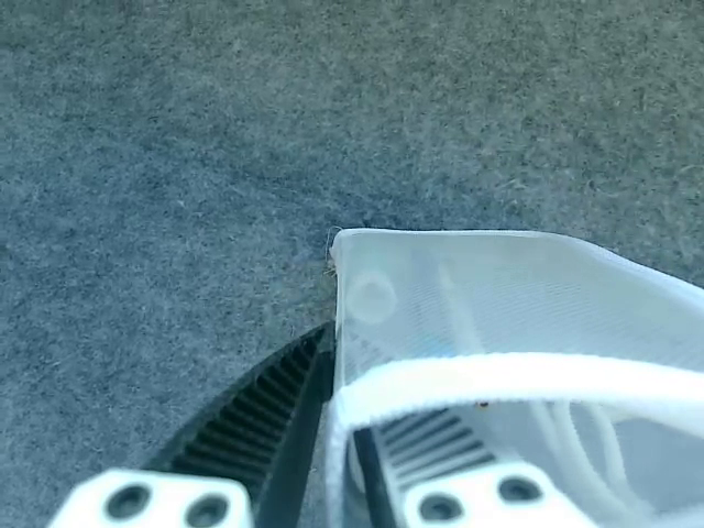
Operator: Which of the two, the point at (x=666, y=52) or the point at (x=98, y=316), is further from the camera?
Robot: The point at (x=666, y=52) is the farther one.
Operator: Distance of the point at (x=84, y=317) from the lens in m?
Robot: Looks like 0.276 meters.
Operator: Checking: how far is the point at (x=408, y=177) from my camera right now in m?
Robot: Roughly 0.297 meters.
Operator: How far away from the viewer does the point at (x=659, y=259) sit in m?
Robot: It's roughly 0.286 meters from the lens.
Operator: the camera and the point at (x=382, y=103) more than 0.5 meters apart?
Robot: no
Operator: Find the depth of the point at (x=199, y=369). I need it in m.
Robot: It's 0.270 meters away.
